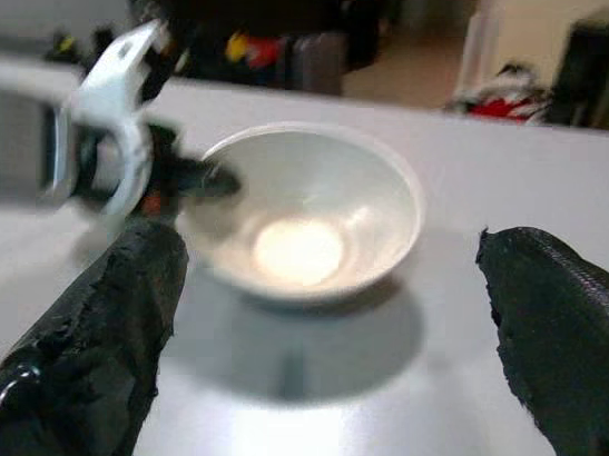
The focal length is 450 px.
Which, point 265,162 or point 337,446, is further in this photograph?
point 265,162

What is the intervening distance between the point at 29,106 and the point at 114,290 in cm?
18.6

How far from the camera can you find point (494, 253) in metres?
0.09

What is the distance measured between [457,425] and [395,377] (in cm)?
3.9

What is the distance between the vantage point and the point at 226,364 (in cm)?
26.6

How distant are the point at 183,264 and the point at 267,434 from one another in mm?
167

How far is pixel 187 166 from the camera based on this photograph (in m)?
0.29

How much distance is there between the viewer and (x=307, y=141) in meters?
0.35

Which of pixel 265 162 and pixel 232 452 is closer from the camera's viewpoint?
pixel 232 452

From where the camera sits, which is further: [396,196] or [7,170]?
[396,196]

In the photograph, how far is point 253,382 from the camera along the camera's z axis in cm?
25.7

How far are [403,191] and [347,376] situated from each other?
131 mm

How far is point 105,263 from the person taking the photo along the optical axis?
74 millimetres

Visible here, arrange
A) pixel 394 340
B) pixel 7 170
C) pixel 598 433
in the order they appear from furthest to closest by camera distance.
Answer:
pixel 394 340
pixel 7 170
pixel 598 433

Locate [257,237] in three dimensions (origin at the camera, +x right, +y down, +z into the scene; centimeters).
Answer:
(-3.5, 0.7, 34.2)

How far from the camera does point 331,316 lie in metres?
0.29

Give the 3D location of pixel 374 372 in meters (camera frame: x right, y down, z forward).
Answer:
(0.040, 0.082, 0.260)

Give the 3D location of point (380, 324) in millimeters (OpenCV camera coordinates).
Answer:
(47, 60, 287)

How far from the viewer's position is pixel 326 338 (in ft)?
0.92

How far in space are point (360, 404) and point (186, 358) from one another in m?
0.10

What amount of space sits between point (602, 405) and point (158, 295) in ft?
0.24

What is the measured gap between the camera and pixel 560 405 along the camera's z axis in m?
0.08

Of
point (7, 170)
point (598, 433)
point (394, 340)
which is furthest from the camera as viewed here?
point (394, 340)
